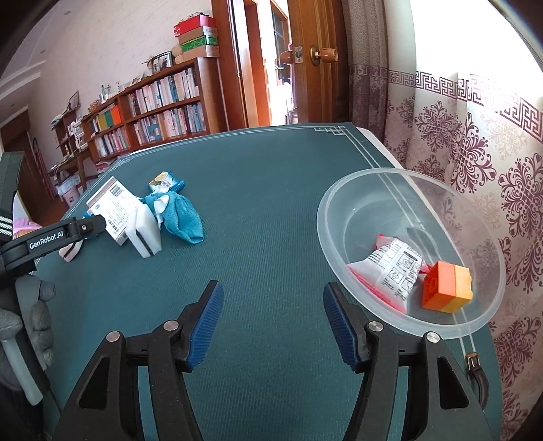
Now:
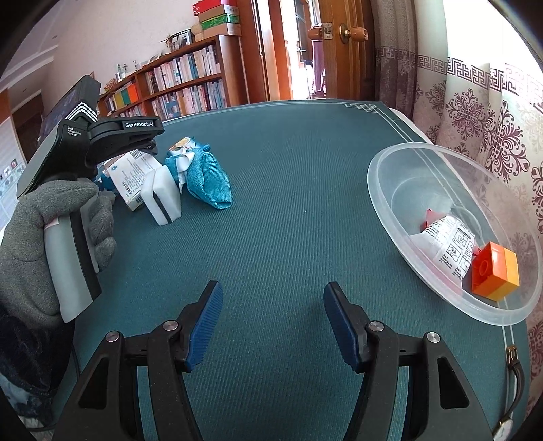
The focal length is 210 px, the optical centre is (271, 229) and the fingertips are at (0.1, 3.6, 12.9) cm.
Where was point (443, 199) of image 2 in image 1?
[399, 221]
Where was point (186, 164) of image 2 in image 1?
[162, 207]
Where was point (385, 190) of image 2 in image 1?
[338, 218]
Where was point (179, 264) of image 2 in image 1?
[161, 290]
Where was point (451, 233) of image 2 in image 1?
[396, 257]
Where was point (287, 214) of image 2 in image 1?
[252, 246]
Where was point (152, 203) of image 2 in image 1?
[136, 239]
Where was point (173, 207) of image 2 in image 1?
[154, 242]
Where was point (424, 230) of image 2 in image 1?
[368, 257]
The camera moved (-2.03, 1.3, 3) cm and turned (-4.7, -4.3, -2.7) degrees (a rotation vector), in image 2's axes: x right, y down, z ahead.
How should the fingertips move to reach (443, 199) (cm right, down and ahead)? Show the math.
Same point in image 1: (399, 221)
Lens distortion: too large to triangulate
Depth by eye ≈ 17.5 cm
Right of the camera ≈ 19.3 cm
Down from the camera ≈ -3.4 cm
Offset = (right, down, depth) - fingertips = (19.3, -3.4, 17.5) - (0.1, 3.6, 12.9) = (19.2, -7.0, 4.6) cm
Would closing now pinch that exact spot? no
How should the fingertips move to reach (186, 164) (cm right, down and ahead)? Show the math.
Same point in image 1: (162, 207)
Lens distortion: too large to triangulate
Depth by eye ≈ 16.8 cm
Right of the camera ≈ -7.5 cm
Down from the camera ≈ -5.8 cm
Offset = (right, down, depth) - fingertips = (-7.5, -5.8, 16.8) - (0.1, 3.6, 12.9) = (-7.6, -9.4, 3.9) cm
Would closing now pinch that exact spot? no
